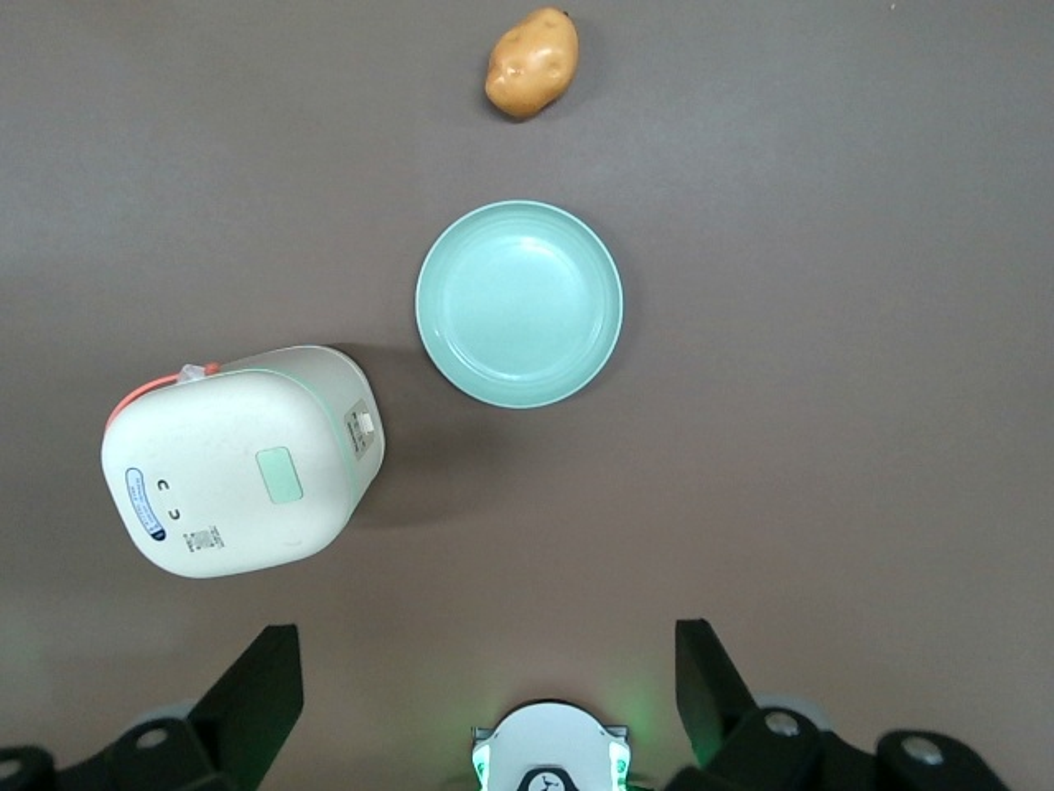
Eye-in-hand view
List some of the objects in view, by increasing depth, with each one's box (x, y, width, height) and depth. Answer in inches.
1. white rice cooker: [102, 346, 283, 232], 19.1 in
2. brown potato: [484, 7, 94, 113], 20.7 in
3. turquoise plate: [417, 201, 206, 208], 24.5 in

